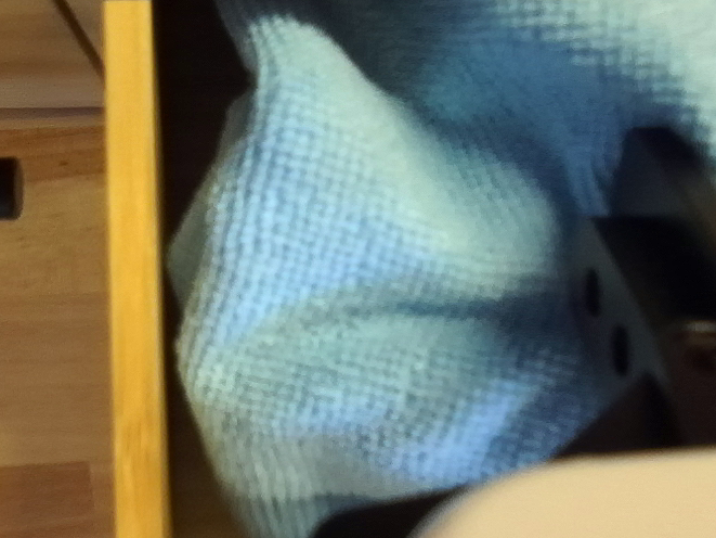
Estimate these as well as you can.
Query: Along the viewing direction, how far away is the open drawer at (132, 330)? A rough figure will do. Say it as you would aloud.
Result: Fifteen centimetres.
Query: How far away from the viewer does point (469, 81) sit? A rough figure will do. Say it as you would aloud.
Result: Sixteen centimetres.
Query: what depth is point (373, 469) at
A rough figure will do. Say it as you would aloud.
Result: Sixteen centimetres.
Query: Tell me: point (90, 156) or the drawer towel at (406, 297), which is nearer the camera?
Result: The drawer towel at (406, 297).
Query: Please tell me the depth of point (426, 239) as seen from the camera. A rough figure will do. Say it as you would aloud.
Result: Sixteen centimetres.
